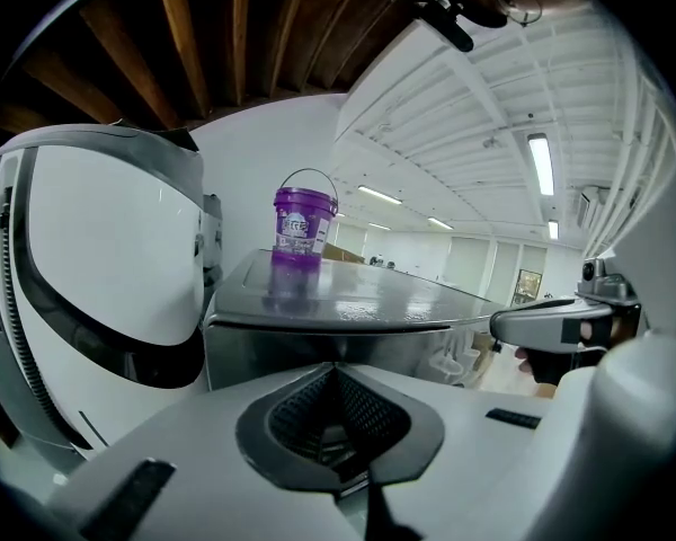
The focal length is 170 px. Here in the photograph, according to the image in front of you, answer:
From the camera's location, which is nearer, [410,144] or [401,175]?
[410,144]

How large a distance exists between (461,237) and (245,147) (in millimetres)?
6170

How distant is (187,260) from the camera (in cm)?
28.4

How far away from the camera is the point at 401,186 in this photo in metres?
3.400

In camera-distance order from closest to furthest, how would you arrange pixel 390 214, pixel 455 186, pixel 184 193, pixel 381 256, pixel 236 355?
pixel 236 355
pixel 184 193
pixel 455 186
pixel 390 214
pixel 381 256

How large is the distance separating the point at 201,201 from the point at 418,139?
2650mm

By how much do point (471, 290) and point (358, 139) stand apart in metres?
5.139

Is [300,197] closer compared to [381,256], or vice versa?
[300,197]

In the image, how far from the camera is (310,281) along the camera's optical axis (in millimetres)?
200

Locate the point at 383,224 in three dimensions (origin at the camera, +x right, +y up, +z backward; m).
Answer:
(1.615, 1.619, -5.836)

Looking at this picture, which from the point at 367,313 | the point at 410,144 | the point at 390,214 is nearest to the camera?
the point at 367,313

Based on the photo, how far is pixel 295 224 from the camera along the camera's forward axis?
14.85 inches

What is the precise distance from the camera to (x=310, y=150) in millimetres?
1377

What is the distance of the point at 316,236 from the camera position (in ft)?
1.320

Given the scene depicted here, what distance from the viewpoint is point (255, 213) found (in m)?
1.315

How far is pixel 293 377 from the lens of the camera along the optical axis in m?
0.084

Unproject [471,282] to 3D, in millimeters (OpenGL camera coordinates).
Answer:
(4147, -338, -4539)

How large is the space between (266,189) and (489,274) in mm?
5912

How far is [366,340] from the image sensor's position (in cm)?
11.4

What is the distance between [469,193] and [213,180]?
4.097 m

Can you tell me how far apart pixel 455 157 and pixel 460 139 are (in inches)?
16.79

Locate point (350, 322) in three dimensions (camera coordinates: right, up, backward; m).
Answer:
(0.009, -0.037, -0.115)

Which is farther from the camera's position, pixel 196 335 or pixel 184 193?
pixel 196 335
